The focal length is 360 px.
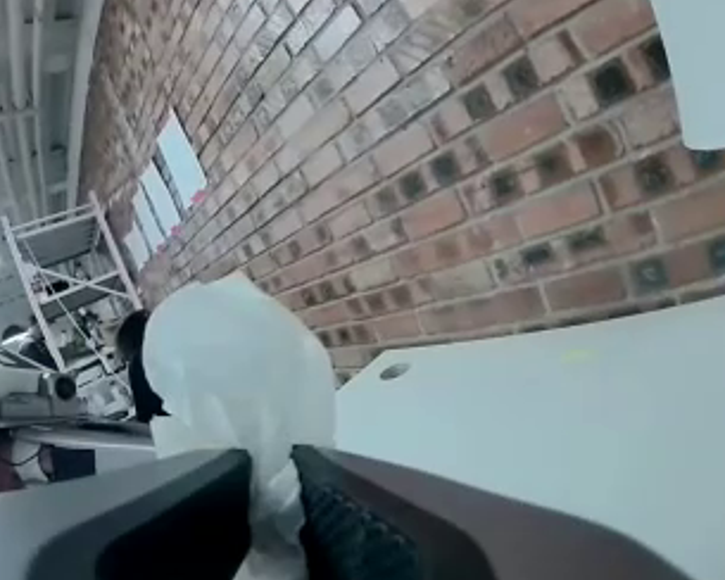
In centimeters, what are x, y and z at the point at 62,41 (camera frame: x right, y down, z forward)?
(-165.7, -147.9, 133.7)

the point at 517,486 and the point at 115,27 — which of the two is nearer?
the point at 517,486

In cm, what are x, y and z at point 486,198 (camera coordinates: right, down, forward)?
(19.3, -13.7, 55.0)

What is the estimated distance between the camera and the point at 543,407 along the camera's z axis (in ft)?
1.280

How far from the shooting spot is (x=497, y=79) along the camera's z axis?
46.3cm

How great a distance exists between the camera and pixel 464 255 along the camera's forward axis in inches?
24.04

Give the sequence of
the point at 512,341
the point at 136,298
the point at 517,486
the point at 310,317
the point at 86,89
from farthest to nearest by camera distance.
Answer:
the point at 136,298
the point at 86,89
the point at 310,317
the point at 512,341
the point at 517,486

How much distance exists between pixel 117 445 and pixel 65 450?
3.0cm

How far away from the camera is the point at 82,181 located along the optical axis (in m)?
2.102

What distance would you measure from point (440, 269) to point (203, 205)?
81.4 cm

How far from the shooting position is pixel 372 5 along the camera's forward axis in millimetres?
505

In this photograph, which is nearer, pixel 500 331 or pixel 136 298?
pixel 500 331

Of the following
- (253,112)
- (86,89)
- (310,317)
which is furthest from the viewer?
(86,89)

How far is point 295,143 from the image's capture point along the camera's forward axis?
0.731 metres

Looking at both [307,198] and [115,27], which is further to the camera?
[115,27]

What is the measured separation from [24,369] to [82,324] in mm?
2325

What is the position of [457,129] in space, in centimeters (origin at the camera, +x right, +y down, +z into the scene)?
(15.2, -24.0, 52.8)

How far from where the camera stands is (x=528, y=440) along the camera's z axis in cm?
35.2

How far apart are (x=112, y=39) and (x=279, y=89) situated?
1.078 meters

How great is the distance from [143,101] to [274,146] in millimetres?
761

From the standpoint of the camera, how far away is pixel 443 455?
38.8 centimetres

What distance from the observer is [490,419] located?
413 millimetres

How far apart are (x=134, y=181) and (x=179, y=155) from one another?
0.564m
